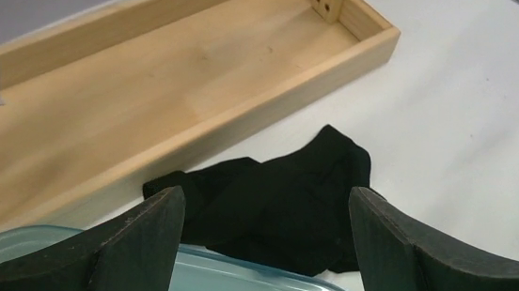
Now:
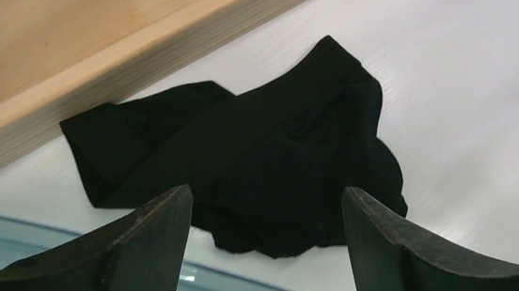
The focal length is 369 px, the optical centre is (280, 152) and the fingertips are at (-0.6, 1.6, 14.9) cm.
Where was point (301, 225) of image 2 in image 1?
[324, 244]
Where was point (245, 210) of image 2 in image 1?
[284, 235]
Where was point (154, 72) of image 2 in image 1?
[210, 150]
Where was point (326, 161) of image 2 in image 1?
[338, 198]
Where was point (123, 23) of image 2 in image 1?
[185, 121]
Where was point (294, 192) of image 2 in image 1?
[318, 218]
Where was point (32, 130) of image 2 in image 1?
[122, 190]
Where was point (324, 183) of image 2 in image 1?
[338, 212]
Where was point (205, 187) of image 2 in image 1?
[250, 221]
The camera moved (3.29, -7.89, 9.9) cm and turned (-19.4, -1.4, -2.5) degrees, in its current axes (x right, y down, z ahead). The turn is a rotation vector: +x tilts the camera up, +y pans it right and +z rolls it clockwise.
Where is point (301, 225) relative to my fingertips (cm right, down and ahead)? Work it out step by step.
Match in image 1: (324, 244)
Lens distortion: small
Without the rotation = (324, 244) rotated by (19.4, 1.4, 2.5) degrees = (331, 119)
Parallax in y = 119 - 225 = -106 px
Pixels from centre = 119 - 152 = -33 px
Depth = (focal length × move down - pixels from centre × move ahead) / parallax = (369 × (-7.89) - (-33) × 9.9) / (-106) = (-2911.41 - (-326.7)) / (-106) = -2584.71 / (-106) = 24.4 cm
Right of the camera = (x - centre x) × depth / focal length = (301 - 280) × 24.4 / 369 = 1.4 cm
Down from the camera = (y - centre y) × depth / focal length = (225 - 152) × 24.4 / 369 = 4.8 cm
Offset = (right, down, depth) - fingertips = (1.4, 4.8, 24.4) - (-0.6, 1.6, 14.9) = (2.0, 3.2, 9.5) cm
Is that point where the fingertips would close? no
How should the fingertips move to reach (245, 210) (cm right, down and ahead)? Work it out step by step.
Match in image 1: (284, 235)
Lens distortion: small
Without the rotation = (284, 235) rotated by (19.4, 1.4, 2.5) degrees = (292, 109)
Parallax in y = 109 - 210 = -101 px
Pixels from centre = 109 - 152 = -43 px
Depth = (focal length × move down - pixels from centre × move ahead) / parallax = (369 × (-7.89) - (-43) × 9.9) / (-101) = (-2911.41 - (-425.7)) / (-101) = -2485.71 / (-101) = 24.6 cm
Right of the camera = (x - centre x) × depth / focal length = (245 - 280) × 24.6 / 369 = -2.3 cm
Down from the camera = (y - centre y) × depth / focal length = (210 - 152) × 24.6 / 369 = 3.9 cm
Offset = (right, down, depth) - fingertips = (-2.3, 3.9, 24.6) - (-0.6, 1.6, 14.9) = (-1.7, 2.3, 9.7) cm
Is that point where the fingertips would close? no
